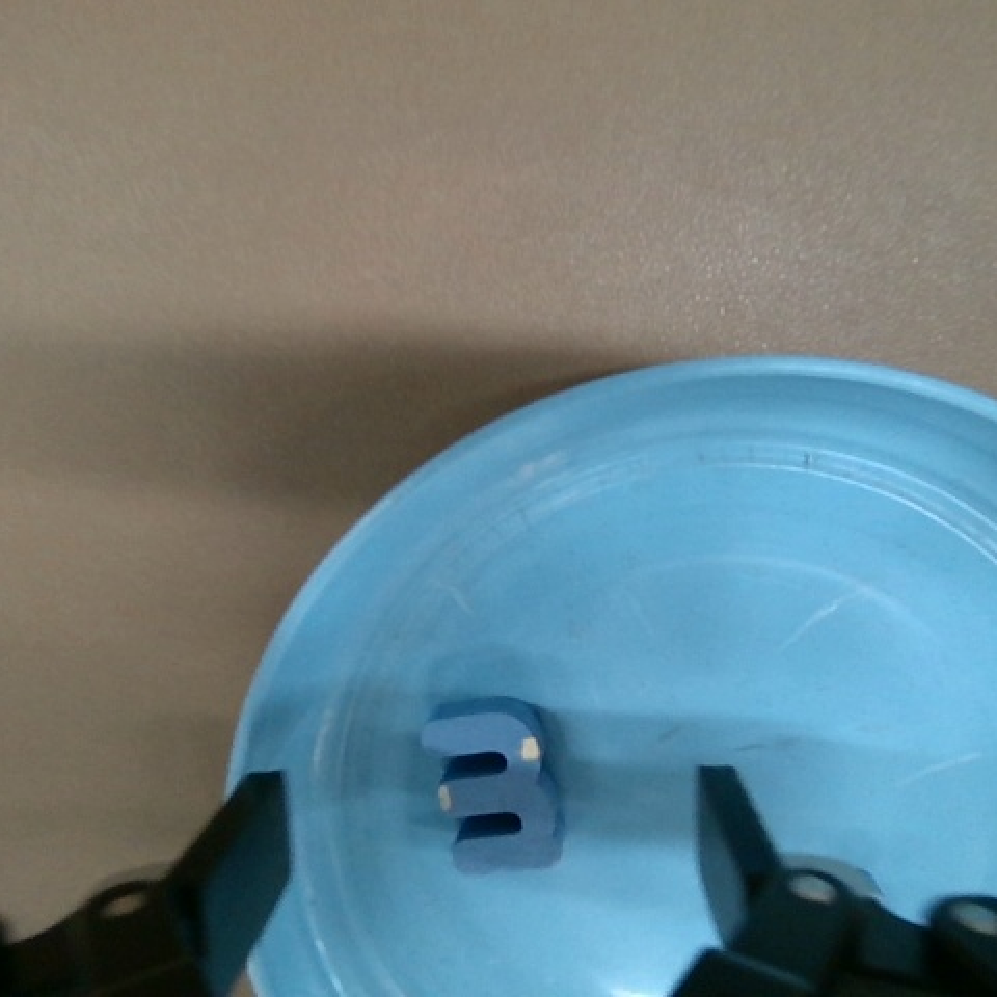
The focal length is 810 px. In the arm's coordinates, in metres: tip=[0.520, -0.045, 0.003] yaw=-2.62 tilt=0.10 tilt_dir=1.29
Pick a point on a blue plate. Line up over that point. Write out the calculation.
Blue plate: pixel (852, 582)
Going straight down, the gripper lands at: (491, 794)
Gap right in the image ≈ 0.072 m
Gap up in the image ≈ 0.043 m
Image right, in the arm's axes = (cos(yaw), sin(yaw)) = (cos(-2.62), sin(-2.62)) = (-0.867, -0.498)
Image up, in the arm's axes = (-sin(yaw), cos(yaw)) = (0.498, -0.867)
Move = gap right × image right + gap up × image up = 0.072 × (-0.867, -0.498) + 0.043 × (0.498, -0.867) = (-0.041, -0.073) m
Target = tip + move = (0.520, -0.045) + (-0.041, -0.073) = (0.479, -0.118) m
Distance to move = √((-0.041)² + (-0.073)²) = 0.084 m
Lined up before moving (within 0.02 m)? 0.084 ≥ 0.02, so no
